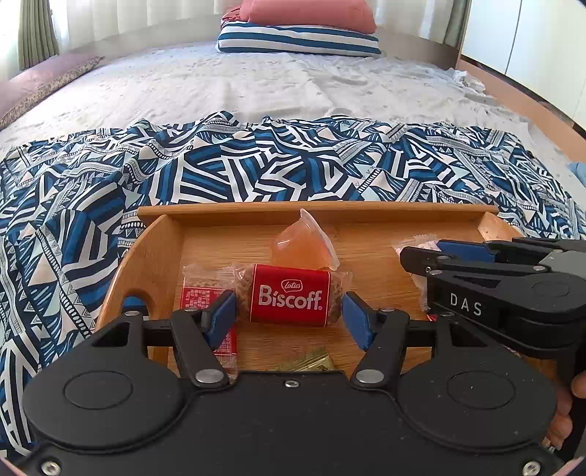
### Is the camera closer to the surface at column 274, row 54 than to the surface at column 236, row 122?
no

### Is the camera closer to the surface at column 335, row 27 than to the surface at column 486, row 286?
no

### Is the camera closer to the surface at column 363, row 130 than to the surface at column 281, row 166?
no

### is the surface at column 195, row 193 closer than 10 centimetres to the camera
no

